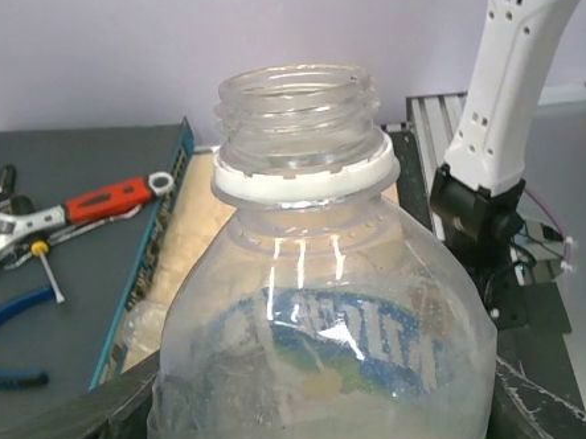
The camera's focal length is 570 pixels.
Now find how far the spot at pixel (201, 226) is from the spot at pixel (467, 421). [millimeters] Straight line: 689 millimeters.
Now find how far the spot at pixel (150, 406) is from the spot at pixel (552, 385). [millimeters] Straight line: 531 millimeters.
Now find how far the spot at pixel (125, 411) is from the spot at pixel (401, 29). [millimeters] Straight line: 746 millimeters.
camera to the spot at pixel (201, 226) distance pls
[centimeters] Depth: 76.4 centimeters.
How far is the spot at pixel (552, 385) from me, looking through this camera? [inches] That's 20.9 inches.
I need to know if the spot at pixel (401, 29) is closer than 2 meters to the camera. yes
